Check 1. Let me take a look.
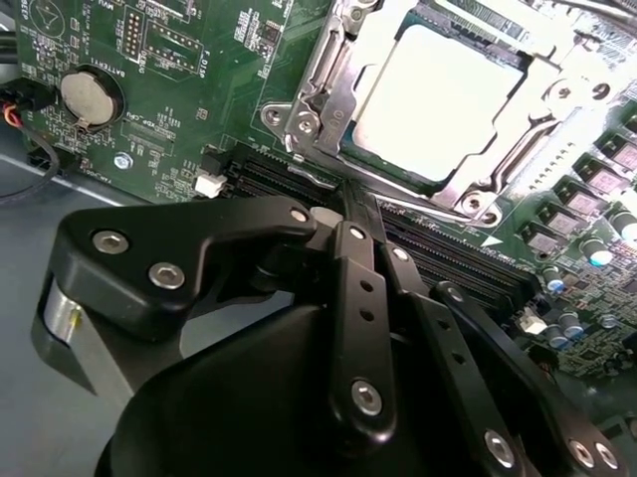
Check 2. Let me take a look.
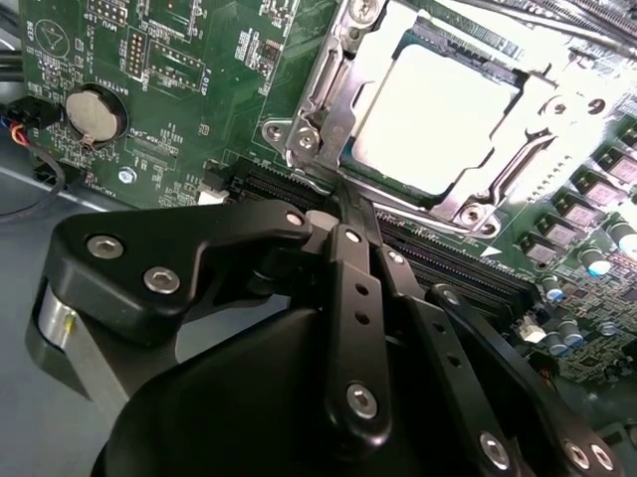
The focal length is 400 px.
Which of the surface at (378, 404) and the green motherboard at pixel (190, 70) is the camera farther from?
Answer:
green motherboard at pixel (190, 70)
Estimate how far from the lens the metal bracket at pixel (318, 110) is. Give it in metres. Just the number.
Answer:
0.138
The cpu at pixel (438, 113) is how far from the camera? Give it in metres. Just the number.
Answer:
0.130
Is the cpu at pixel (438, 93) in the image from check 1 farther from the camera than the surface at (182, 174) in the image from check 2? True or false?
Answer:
False.
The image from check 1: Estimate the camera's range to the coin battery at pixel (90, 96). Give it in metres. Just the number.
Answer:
0.146
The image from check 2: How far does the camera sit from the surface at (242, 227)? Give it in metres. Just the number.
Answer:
0.100
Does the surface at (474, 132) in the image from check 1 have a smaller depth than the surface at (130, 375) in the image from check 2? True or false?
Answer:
False.
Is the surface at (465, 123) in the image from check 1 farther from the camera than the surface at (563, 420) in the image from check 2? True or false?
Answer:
True.
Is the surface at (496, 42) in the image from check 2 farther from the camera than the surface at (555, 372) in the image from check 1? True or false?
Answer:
False.
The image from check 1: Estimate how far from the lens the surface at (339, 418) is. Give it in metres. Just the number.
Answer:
0.062
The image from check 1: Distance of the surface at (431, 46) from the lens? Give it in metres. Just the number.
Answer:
0.119
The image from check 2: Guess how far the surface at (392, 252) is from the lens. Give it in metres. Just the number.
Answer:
0.130
